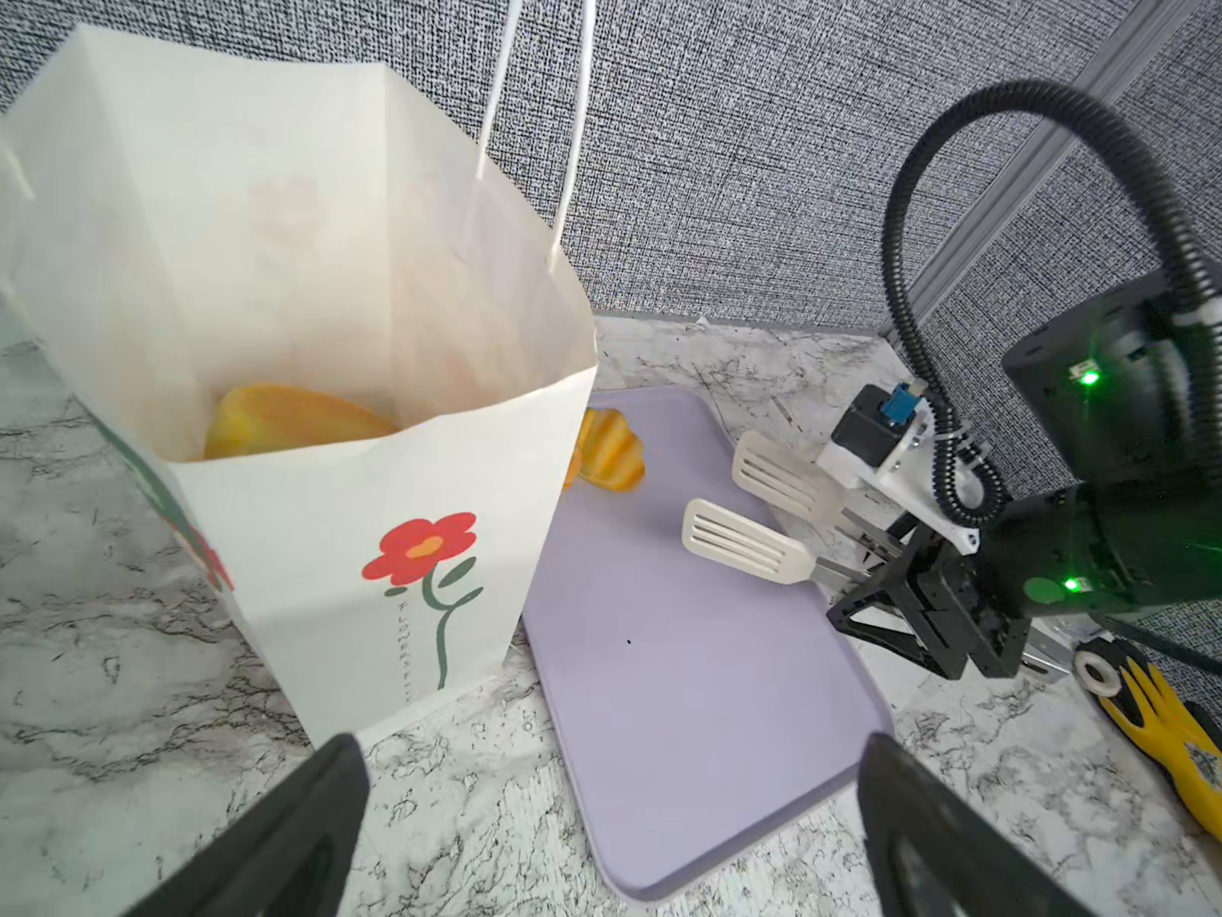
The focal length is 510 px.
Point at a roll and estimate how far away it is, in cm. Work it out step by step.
Pixel: (609, 459)
Edges: (604, 488), (609, 408)
Size in the image = sqrt((609 - 604)^2 + (488 - 408)^2) = 80 px
Actual size ≈ 6.7 cm
Distance from the camera = focal length * actual size / size in the image = 510 * 6.7 / 80 = 42.7 cm
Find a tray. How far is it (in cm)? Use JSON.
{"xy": [684, 715], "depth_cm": 36.9}
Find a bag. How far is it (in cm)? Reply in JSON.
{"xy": [328, 515], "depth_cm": 13.5}
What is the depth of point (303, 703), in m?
0.21
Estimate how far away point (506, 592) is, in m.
0.24
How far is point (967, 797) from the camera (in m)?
0.40
